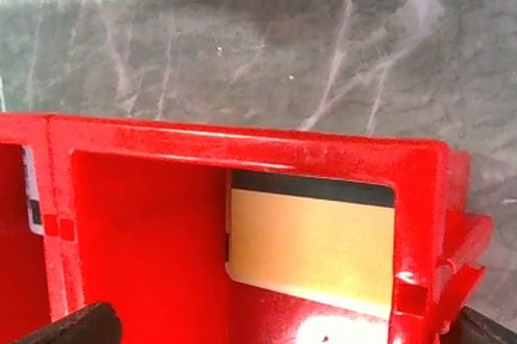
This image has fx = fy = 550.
How far is the tan credit card beyond where the jaws currently end, along the gripper axis?
Options: 0.024 m | 0.051 m
0.051 m
how far left-right is the tan credit card relative to the hand
Report lengths in m.
0.007 m to the right.
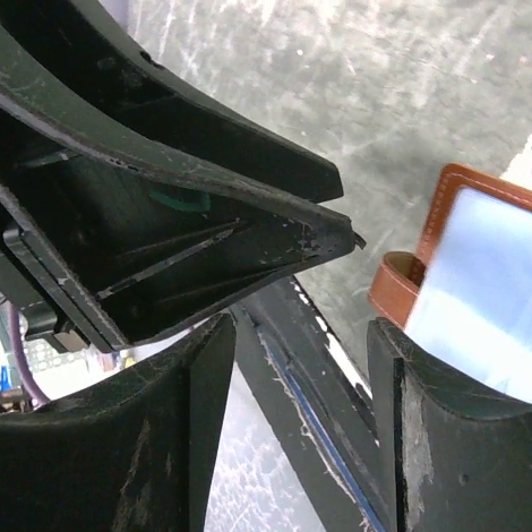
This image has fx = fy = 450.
how far left-right is the card holder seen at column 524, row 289 relative to the hand
Options: 0.070 m to the right | 0.070 m to the left
0.070 m to the right
